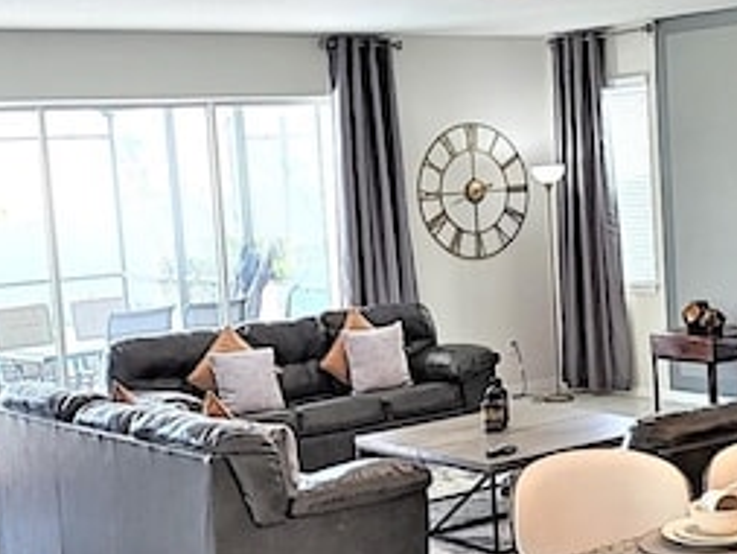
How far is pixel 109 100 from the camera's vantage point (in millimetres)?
9716

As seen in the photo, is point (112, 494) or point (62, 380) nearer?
point (112, 494)

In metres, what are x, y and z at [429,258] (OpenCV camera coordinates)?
(0.42, -0.13, 10.88)

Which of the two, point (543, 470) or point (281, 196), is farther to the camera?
point (281, 196)

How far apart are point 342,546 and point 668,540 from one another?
8.79 ft

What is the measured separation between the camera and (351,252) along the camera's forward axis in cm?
1037

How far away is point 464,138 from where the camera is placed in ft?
36.2

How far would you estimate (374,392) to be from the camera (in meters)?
8.88

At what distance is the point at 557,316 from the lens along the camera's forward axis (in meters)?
11.2

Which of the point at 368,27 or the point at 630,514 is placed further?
the point at 368,27

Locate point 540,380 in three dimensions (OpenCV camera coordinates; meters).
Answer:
(1.25, 0.75, 11.39)

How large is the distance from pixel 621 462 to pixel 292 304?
6.82 metres

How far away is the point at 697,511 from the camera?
3219 mm

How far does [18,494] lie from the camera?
22.5 ft

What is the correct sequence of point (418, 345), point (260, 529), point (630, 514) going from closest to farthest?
point (630, 514) < point (260, 529) < point (418, 345)

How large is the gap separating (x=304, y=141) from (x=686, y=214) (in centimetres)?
260

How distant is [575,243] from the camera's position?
432 inches

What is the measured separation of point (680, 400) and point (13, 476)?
16.7 ft

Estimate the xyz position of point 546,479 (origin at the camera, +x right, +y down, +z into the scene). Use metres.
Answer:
(0.46, 0.52, 4.04)

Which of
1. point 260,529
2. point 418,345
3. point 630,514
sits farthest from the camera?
point 418,345

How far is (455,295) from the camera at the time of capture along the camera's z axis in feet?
36.2

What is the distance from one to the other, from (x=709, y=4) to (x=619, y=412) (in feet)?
8.96

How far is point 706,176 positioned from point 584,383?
187 centimetres
